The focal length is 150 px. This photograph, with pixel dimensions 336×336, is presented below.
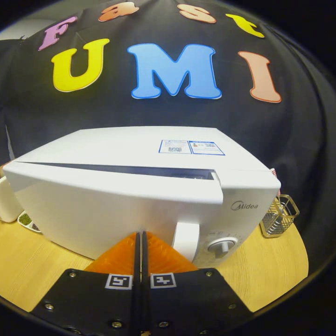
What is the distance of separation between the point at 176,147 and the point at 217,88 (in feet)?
1.490

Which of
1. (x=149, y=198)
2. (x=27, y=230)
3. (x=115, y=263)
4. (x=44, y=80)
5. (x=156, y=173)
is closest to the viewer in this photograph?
(x=115, y=263)

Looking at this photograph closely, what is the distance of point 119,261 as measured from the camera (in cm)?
8.2

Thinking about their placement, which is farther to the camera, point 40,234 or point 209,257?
point 40,234

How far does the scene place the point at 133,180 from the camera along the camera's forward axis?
0.418 feet

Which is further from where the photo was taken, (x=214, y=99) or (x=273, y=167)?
(x=273, y=167)

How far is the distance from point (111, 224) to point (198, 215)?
0.092 metres

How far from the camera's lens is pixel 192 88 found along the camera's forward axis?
0.493 m

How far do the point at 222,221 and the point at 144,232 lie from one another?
0.081 m

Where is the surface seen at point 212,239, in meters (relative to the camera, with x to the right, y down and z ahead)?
(0.058, 0.098, 0.164)

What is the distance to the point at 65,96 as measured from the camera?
1.637 ft

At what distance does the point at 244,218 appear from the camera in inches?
5.61

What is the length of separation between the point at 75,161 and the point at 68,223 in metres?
0.100

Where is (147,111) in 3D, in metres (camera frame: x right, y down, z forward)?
(-0.072, -0.249, 0.545)

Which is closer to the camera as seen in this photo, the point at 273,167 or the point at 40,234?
the point at 40,234

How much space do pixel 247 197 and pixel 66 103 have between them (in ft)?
2.427

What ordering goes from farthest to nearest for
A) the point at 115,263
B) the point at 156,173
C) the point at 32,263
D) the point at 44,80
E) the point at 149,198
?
1. the point at 44,80
2. the point at 32,263
3. the point at 156,173
4. the point at 149,198
5. the point at 115,263

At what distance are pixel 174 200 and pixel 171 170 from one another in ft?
0.138

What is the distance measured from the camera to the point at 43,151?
0.204 m

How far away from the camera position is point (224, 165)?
0.508 ft

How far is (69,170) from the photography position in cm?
13.7

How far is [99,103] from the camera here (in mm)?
527

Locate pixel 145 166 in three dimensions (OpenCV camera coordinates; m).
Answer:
(-0.022, -0.002, 0.148)
